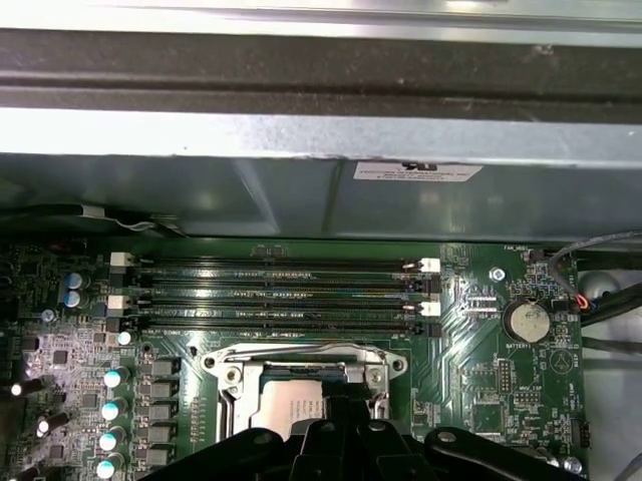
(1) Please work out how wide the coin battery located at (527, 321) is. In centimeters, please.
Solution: 2.3
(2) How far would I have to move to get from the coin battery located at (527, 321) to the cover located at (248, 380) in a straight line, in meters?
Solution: 0.141
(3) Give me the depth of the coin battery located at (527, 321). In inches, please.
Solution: 7.8
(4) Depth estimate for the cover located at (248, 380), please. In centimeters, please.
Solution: 19.1
